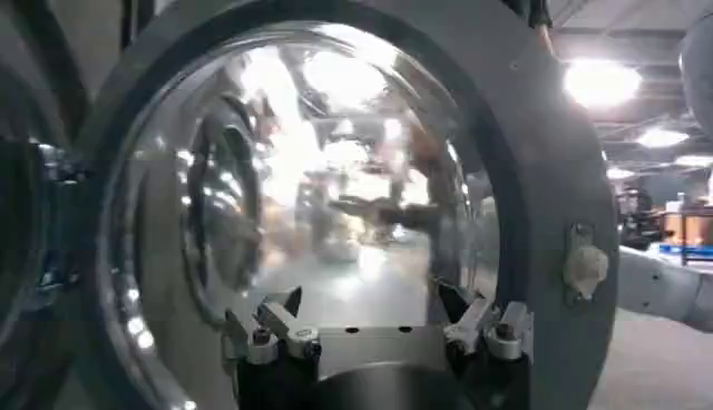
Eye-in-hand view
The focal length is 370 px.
The estimated depth of the point at (667,308) from the camera is 49.2 cm.
